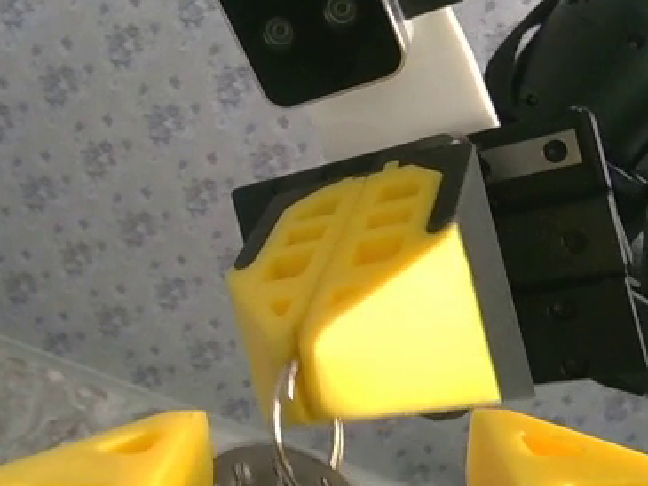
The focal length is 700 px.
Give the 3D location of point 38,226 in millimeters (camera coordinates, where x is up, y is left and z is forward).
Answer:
(20, 323, 789)

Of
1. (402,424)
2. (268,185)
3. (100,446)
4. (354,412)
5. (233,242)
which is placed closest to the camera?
(100,446)

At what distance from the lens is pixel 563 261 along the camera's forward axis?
177 mm

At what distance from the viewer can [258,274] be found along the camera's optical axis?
142 mm

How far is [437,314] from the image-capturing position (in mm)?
125

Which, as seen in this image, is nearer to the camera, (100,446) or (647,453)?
(100,446)

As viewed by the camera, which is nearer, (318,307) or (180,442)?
(180,442)

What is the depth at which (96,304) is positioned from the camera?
828 millimetres

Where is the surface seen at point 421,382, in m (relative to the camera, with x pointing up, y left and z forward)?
(-0.024, -0.017, 0.124)

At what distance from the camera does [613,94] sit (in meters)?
0.228

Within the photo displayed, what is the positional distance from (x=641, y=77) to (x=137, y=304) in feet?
2.260

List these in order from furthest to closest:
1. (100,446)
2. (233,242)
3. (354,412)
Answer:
(233,242) > (354,412) > (100,446)

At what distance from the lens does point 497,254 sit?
0.153 meters

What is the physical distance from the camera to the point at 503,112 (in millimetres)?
245

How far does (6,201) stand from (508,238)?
0.723 meters

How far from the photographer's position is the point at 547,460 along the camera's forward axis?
7.7cm

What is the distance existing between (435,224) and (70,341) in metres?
0.806

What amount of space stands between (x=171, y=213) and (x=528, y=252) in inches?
24.51

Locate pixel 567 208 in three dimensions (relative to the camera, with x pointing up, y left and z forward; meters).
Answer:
(0.009, -0.062, 0.177)

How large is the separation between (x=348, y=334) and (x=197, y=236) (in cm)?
66.9

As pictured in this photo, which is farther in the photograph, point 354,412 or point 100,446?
point 354,412

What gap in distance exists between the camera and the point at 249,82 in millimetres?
685

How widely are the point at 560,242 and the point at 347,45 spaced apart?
7.4cm
